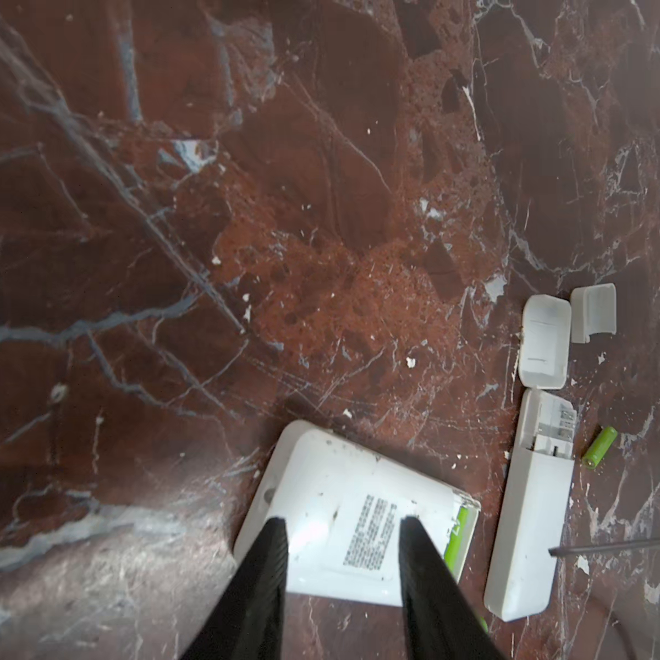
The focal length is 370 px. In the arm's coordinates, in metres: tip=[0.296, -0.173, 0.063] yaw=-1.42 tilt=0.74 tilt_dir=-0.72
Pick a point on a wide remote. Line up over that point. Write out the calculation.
Wide remote: at (313, 485)
Where the gripper would land: (271, 485)
Offset right in the picture ≈ 0.015 m
Offset up in the picture ≈ -0.002 m
Picture right, in the arm's axes = (cos(yaw), sin(yaw)) = (cos(-1.42), sin(-1.42)) = (0.150, -0.989)
Picture up, in the arm's axes = (-sin(yaw), cos(yaw)) = (0.989, 0.150)
Move = offset right · picture right + offset up · picture up = 0.015 · (0.150, -0.989) + (-0.002) · (0.989, 0.150) = (0.000, -0.015) m
New position = tip + move = (0.296, -0.173) + (0.000, -0.015) = (0.296, -0.188) m
Distance to move = √(0.000² + (-0.015)²) = 0.015 m
Lined up before moving (within 0.02 m)? 0.015 < 0.02, so yes
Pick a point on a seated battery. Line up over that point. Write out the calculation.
Seated battery: at (459, 534)
Where the gripper would land: (271, 485)
Offset right in the picture ≈ 0.101 m
Offset up in the picture ≈ -0.048 m
Picture right, in the arm's axes = (cos(yaw), sin(yaw)) = (cos(-1.42), sin(-1.42)) = (0.150, -0.989)
Picture up, in the arm's axes = (-sin(yaw), cos(yaw)) = (0.989, 0.150)
Move = offset right · picture right + offset up · picture up = 0.101 · (0.150, -0.989) + (-0.048) · (0.989, 0.150) = (-0.032, -0.107) m
New position = tip + move = (0.296, -0.173) + (-0.032, -0.107) = (0.264, -0.280) m
Distance to move = √((-0.032)² + (-0.107)²) = 0.112 m
Lined up before moving (within 0.02 m)? 0.112 ≥ 0.02, so no
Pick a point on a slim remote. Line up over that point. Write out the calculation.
Slim remote: at (528, 515)
Where the gripper would land: (271, 485)
Offset right in the picture ≈ 0.162 m
Offset up in the picture ≈ -0.055 m
Picture right, in the arm's axes = (cos(yaw), sin(yaw)) = (cos(-1.42), sin(-1.42)) = (0.150, -0.989)
Picture up, in the arm's axes = (-sin(yaw), cos(yaw)) = (0.989, 0.150)
Move = offset right · picture right + offset up · picture up = 0.162 · (0.150, -0.989) + (-0.055) · (0.989, 0.150) = (-0.030, -0.168) m
New position = tip + move = (0.296, -0.173) + (-0.030, -0.168) = (0.266, -0.341) m
Distance to move = √((-0.030)² + (-0.168)²) = 0.171 m
Lined up before moving (within 0.02 m)? 0.171 ≥ 0.02, so no
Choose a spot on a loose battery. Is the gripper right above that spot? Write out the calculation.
Loose battery: at (599, 446)
Where the gripper would land: (271, 485)
Offset right in the picture ≈ 0.281 m
Offset up in the picture ≈ -0.041 m (as if seen from straight overhead; perspective puts the point's pixel above the landing spot)
Picture right, in the arm's axes = (cos(yaw), sin(yaw)) = (cos(-1.42), sin(-1.42)) = (0.150, -0.989)
Picture up, in the arm's axes = (-sin(yaw), cos(yaw)) = (0.989, 0.150)
Move = offset right · picture right + offset up · picture up = 0.281 · (0.150, -0.989) + (-0.041) · (0.989, 0.150) = (0.002, -0.284) m
New position = tip + move = (0.296, -0.173) + (0.002, -0.284) = (0.298, -0.457) m
Distance to move = √(0.002² + (-0.284)²) = 0.284 m
Lined up (within 0.02 m)? 0.284 ≥ 0.02, so no
